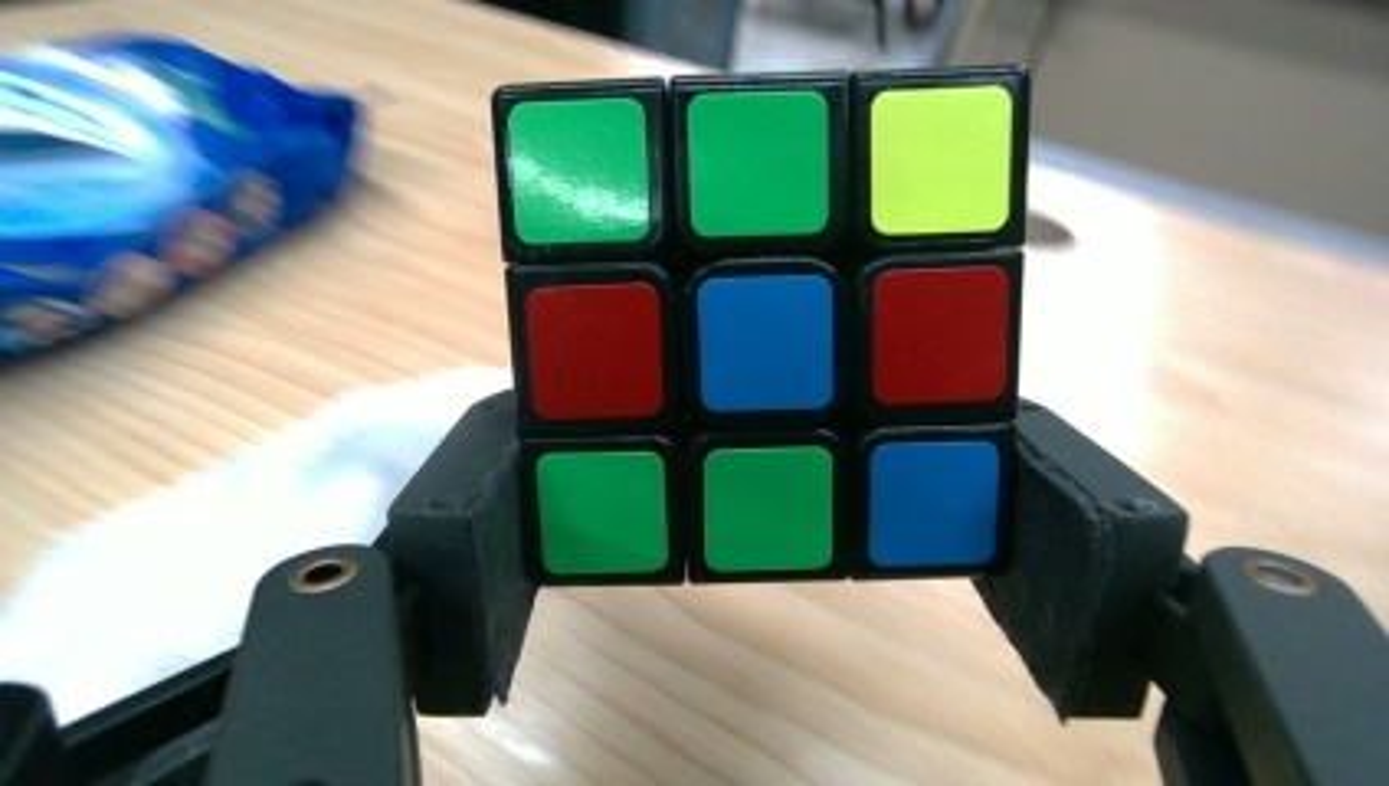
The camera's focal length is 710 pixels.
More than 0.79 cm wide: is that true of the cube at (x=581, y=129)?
Yep.
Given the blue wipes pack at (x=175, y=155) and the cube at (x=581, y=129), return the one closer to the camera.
The cube.
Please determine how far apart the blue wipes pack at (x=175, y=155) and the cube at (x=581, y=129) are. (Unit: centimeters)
Roughly 24.5 cm.
